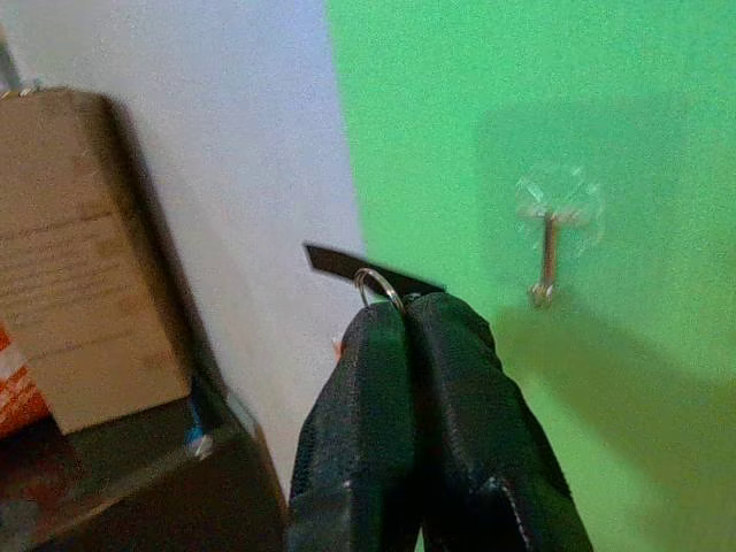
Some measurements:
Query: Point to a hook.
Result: [545, 259]
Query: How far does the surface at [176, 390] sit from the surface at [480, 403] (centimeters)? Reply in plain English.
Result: Measured point to point, the surface at [480, 403] and the surface at [176, 390] are 60.2 cm apart.
